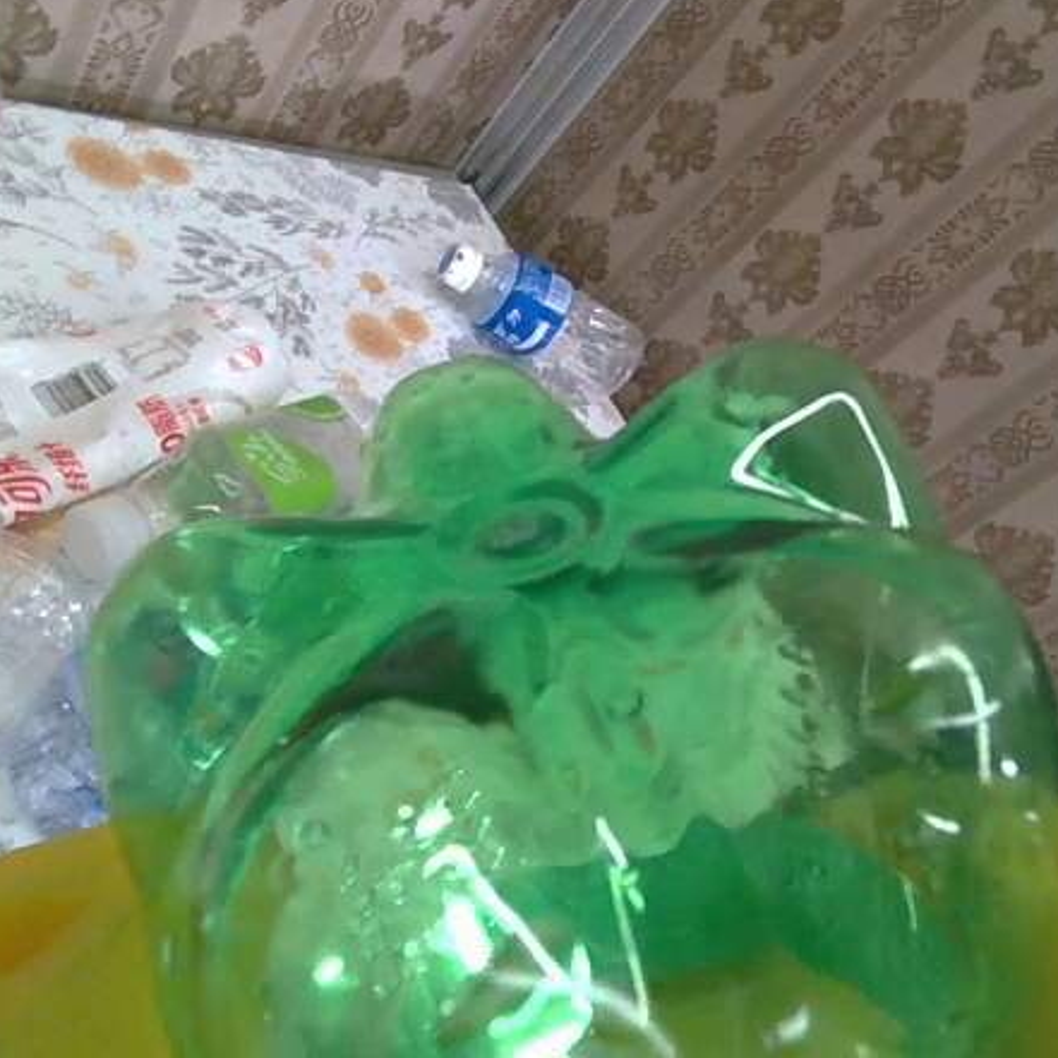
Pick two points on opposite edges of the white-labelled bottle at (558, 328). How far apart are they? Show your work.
Actual span ≈ 16.6 cm
Edge pixels: (446, 252), (630, 378)
Apparent span = √((630 − 446)² + (378 − 252)²) = 223 px
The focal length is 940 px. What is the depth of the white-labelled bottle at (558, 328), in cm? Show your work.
Depth = focal length × actual span ÷ apparent span = 940 × 16.6 ÷ 223 = 70.0 cm
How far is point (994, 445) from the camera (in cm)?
66.8
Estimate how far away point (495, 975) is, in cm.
5.7
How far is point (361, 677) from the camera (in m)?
0.06
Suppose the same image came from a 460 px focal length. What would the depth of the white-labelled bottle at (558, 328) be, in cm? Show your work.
Depth = focal length × actual span ÷ apparent span = 460 × 16.6 ÷ 223 = 34.2 cm
